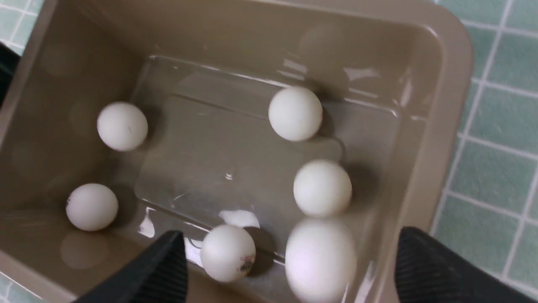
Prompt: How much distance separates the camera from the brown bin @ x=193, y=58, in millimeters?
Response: Somewhere near 350 millimeters.

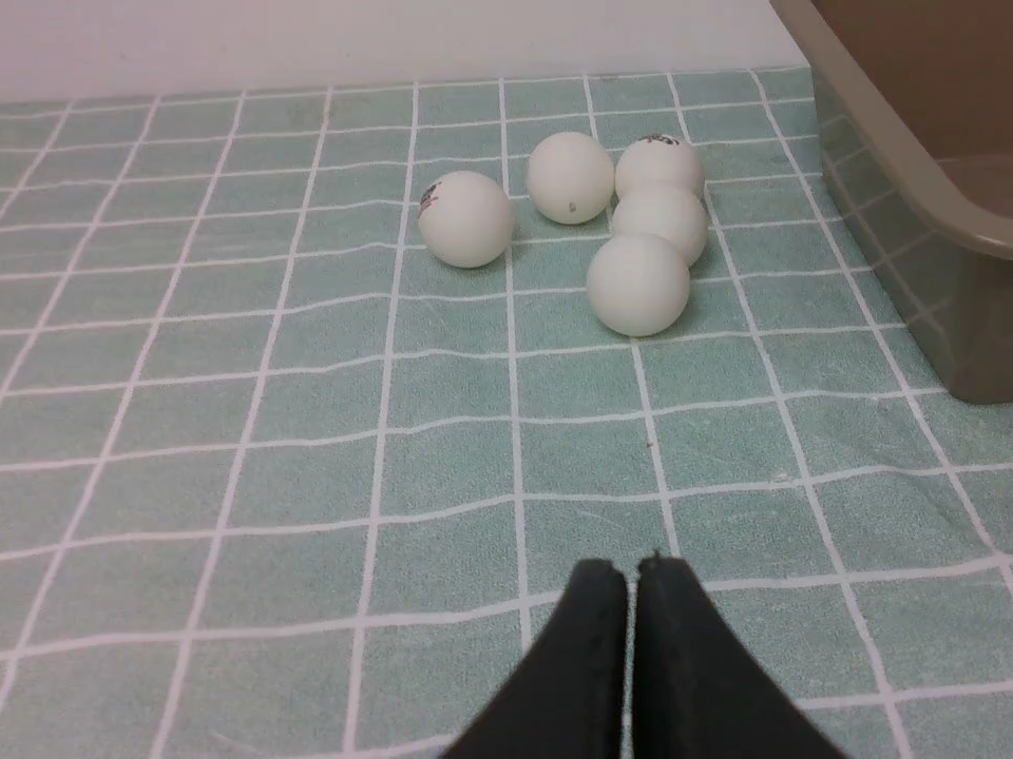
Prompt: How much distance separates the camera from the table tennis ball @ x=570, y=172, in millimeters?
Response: Somewhere near 407 millimeters.

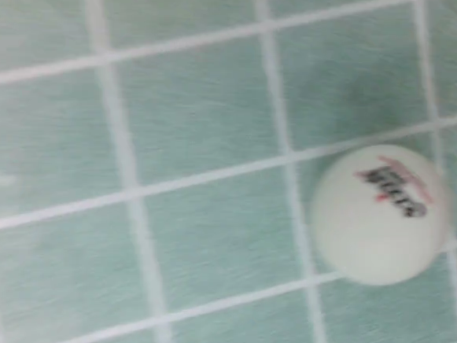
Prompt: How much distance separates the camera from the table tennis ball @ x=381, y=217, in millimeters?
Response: Somewhere near 188 millimeters.

